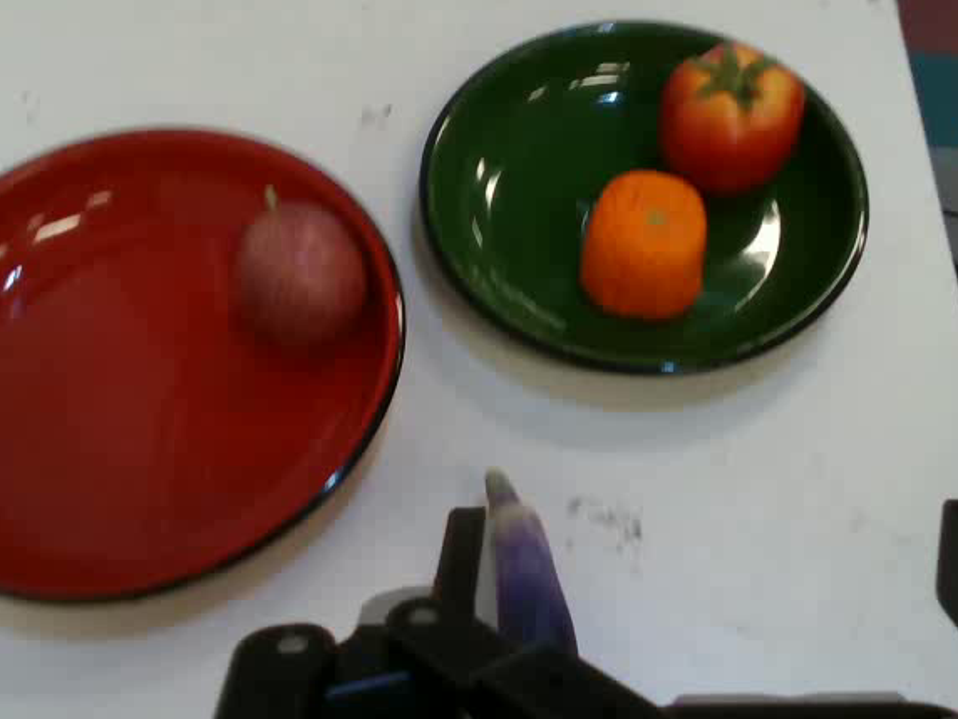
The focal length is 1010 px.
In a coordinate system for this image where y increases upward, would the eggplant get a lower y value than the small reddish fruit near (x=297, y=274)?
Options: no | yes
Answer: yes
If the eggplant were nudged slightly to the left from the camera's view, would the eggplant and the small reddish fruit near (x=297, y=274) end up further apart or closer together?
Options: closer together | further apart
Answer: closer together
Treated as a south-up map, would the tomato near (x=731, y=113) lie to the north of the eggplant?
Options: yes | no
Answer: no
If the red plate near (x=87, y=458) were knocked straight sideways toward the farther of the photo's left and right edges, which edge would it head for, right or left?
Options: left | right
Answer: right
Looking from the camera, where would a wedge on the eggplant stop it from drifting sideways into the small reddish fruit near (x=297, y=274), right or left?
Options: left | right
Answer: left
